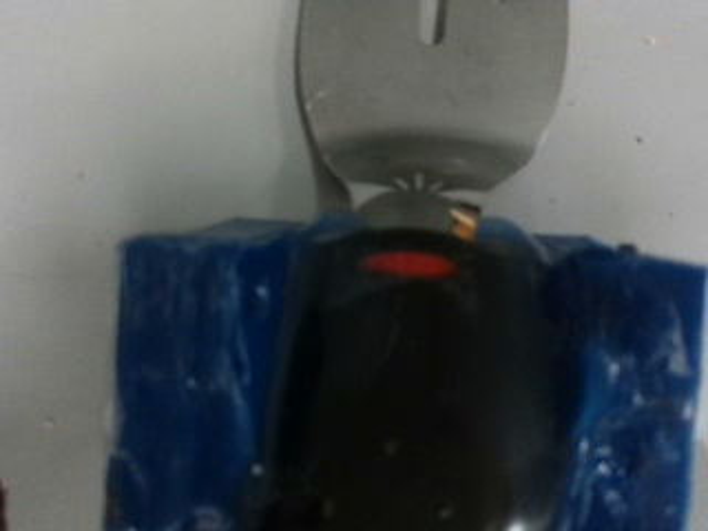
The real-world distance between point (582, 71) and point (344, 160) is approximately four centimetres.
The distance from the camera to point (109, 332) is eleven centimetres.
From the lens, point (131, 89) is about eleven centimetres away.
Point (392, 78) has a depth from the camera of ten centimetres.
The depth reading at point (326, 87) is ten centimetres.
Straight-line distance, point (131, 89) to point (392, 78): four centimetres.
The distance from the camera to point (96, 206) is eleven centimetres.
